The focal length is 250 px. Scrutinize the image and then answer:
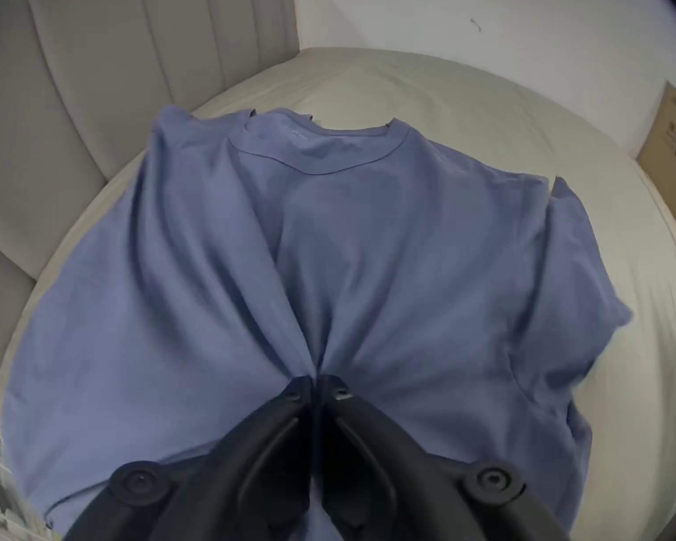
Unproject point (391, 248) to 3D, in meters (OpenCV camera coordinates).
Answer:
(0.033, -0.014, 0.155)

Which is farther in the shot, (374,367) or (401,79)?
(401,79)

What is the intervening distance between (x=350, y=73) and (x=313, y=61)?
17.5 centimetres

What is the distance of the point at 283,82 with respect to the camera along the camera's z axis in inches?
14.54

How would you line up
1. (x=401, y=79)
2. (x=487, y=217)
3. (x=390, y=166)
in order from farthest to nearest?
(x=401, y=79) > (x=390, y=166) > (x=487, y=217)

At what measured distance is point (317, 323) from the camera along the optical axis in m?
0.133

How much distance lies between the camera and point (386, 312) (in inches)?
5.35

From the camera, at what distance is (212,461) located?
48mm

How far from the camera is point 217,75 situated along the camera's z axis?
35.0cm

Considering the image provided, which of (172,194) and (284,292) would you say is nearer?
(284,292)

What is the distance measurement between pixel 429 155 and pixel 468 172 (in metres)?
0.038

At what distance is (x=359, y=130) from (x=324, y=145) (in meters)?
0.049

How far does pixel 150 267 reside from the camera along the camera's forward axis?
0.463ft

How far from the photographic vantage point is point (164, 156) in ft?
0.652

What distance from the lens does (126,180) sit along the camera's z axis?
8.85 inches

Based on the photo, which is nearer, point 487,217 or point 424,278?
point 424,278

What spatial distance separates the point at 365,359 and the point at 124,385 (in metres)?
0.143

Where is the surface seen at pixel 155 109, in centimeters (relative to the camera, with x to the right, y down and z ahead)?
(-26.2, -24.3, 25.5)

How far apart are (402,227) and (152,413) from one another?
0.629 feet

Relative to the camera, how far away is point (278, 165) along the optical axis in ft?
0.624

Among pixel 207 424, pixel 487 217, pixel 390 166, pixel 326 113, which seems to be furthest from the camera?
pixel 326 113

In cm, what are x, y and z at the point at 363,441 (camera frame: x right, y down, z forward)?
(0.9, 5.1, 6.4)

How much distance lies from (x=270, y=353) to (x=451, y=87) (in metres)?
0.534
